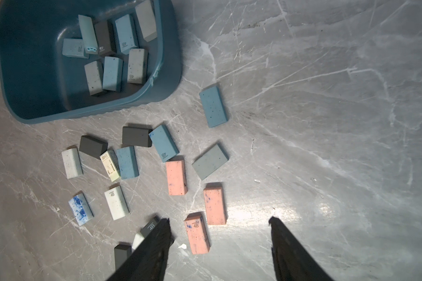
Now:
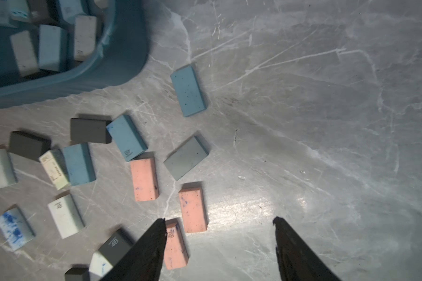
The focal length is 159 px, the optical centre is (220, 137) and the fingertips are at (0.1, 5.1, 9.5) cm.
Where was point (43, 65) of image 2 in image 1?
[106, 87]
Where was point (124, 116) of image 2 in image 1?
[162, 126]
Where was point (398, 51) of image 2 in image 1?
[412, 69]
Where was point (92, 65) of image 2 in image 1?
[145, 92]
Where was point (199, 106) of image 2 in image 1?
[222, 119]
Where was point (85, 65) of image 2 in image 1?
[140, 92]
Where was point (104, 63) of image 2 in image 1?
[152, 88]
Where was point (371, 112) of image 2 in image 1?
[382, 127]
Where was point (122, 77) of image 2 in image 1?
[162, 96]
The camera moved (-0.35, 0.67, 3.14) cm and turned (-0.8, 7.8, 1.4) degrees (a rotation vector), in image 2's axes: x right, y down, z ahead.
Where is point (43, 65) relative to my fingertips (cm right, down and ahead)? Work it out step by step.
In image 1: (106, 87)
Lens distortion: small
With the camera's turn undone = (106, 87) rotated by (0.8, -7.8, -1.4) degrees = (67, 82)
Parallax in x = 67 - 43 = 24 px
Pixels from centre = 67 - 220 = -153 px
Depth = (focal length * move right - pixels from centre * move ahead) / parallax = (159 * (-0.35) - (-153) * 3.14) / 24 = (-55.65 - (-480.42)) / 24 = 424.77 / 24 = 17.7 cm
Right of the camera ≈ -19.8 cm
Down from the camera ≈ -7.4 cm
Offset = (right, down, depth) - fingertips = (-19.8, -7.4, 17.7) - (0.1, 5.1, 9.5) = (-19.9, -12.5, 8.2) cm
Is that point where the fingertips would close? no
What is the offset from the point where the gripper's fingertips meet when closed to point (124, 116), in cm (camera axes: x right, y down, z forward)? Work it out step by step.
In image 1: (162, 126)
Lens distortion: small
With the camera's turn undone = (162, 126) rotated by (0.8, -7.8, -1.4) degrees = (136, 125)
Parallax in x = 136 - 124 = 12 px
Pixels from centre = 136 - 220 = -84 px
Depth = (focal length * move right - pixels from centre * move ahead) / parallax = (159 * (-0.35) - (-84) * 3.14) / 12 = (-55.65 - (-263.76)) / 12 = 208.11 / 12 = 17.3 cm
Right of the camera ≈ -10.4 cm
Down from the camera ≈ -2.0 cm
Offset = (right, down, depth) - fingertips = (-10.4, -2.0, 17.3) - (0.1, 5.1, 9.5) = (-10.5, -7.1, 7.8) cm
Is that point where the fingertips would close? no
